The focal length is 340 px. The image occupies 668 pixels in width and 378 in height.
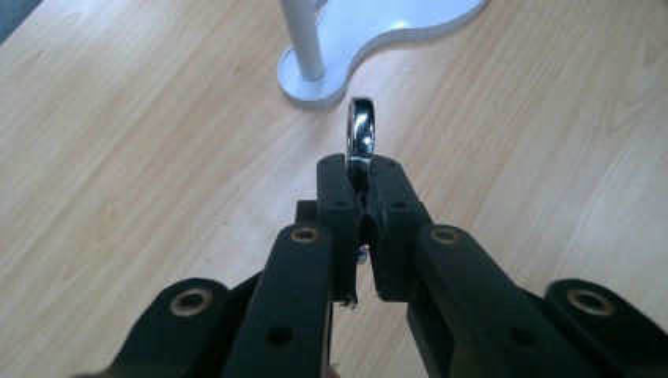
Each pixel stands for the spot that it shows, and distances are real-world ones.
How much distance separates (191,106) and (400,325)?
0.815 ft

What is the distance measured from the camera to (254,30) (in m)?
0.310

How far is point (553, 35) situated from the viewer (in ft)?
0.952

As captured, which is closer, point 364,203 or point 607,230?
point 364,203

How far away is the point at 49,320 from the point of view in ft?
0.864

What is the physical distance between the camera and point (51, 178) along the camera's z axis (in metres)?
0.290

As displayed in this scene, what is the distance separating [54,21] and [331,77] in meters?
0.279

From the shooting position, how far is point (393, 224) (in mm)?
84

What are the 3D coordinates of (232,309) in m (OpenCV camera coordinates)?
(-0.019, 0.022, 0.064)

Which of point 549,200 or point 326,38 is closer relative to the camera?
point 549,200

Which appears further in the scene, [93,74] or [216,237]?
[93,74]

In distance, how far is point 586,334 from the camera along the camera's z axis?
5.3 cm

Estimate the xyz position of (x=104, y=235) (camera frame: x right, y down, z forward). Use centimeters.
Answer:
(-18.7, 3.8, 27.6)

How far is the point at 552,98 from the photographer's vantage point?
27.8 cm

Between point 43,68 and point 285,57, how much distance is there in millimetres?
231

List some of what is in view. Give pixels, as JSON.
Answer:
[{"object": "shiny metal ring", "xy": [361, 131]}]

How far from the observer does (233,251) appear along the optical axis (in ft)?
0.877

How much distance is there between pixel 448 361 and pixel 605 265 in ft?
0.831
